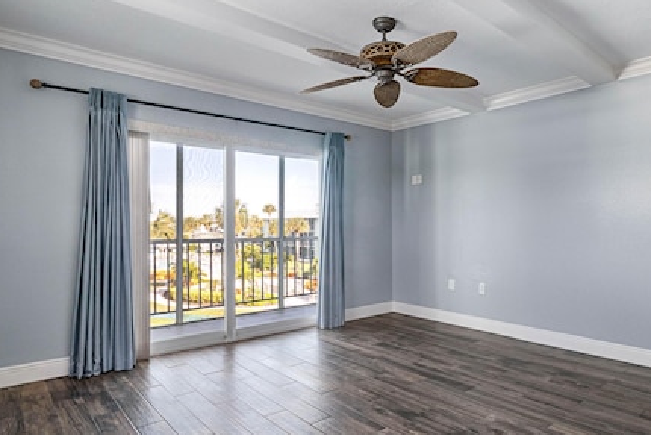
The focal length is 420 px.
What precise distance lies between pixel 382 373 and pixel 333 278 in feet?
5.59

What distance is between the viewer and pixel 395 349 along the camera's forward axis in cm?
400

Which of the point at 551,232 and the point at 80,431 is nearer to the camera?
the point at 80,431

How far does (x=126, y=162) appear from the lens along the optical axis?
12.1ft

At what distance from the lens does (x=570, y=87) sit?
12.7 ft

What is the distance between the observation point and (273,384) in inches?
126

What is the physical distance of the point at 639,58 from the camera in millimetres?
3377

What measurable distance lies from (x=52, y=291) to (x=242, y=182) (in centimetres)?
199

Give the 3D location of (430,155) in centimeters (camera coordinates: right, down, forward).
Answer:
(133, -77, 526)

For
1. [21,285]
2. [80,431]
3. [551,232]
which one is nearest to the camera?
[80,431]

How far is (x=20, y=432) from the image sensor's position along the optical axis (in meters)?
2.54

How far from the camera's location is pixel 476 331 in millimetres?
4587

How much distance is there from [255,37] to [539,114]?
290cm

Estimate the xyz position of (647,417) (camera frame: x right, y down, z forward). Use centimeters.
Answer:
(201, 124, 245)

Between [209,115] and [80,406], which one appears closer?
[80,406]

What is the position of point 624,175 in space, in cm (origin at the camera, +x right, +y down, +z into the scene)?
(262, -37, 354)

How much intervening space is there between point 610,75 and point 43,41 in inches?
178

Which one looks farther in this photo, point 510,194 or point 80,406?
point 510,194

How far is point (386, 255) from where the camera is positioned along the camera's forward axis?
5669 mm

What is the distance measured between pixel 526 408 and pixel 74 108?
4.03 metres

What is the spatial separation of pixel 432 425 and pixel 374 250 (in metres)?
3.18

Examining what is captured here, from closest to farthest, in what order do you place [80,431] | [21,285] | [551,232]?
[80,431]
[21,285]
[551,232]

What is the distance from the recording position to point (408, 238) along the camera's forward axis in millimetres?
5519
